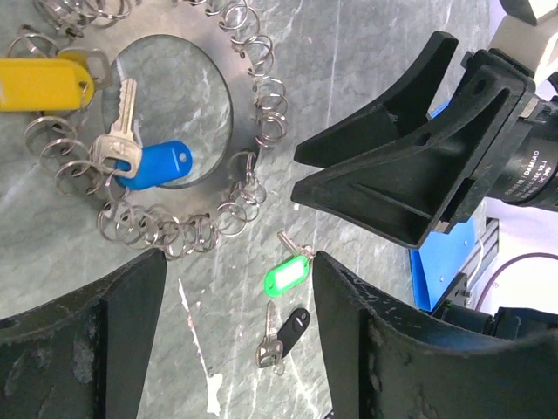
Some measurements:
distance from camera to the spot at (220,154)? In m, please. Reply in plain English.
Roughly 0.245 metres.
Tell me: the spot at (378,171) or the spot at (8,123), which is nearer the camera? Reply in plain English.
The spot at (8,123), it seems.
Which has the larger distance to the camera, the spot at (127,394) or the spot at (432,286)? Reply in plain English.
The spot at (432,286) lies farther out.
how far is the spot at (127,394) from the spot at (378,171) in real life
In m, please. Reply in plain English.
I'd say 0.164 metres.
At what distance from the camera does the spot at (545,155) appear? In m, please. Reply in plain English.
That's 0.210 metres.
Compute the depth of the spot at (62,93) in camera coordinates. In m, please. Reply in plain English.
0.153 metres from the camera.
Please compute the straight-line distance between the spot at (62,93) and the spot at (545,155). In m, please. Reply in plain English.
I get 0.242 metres.
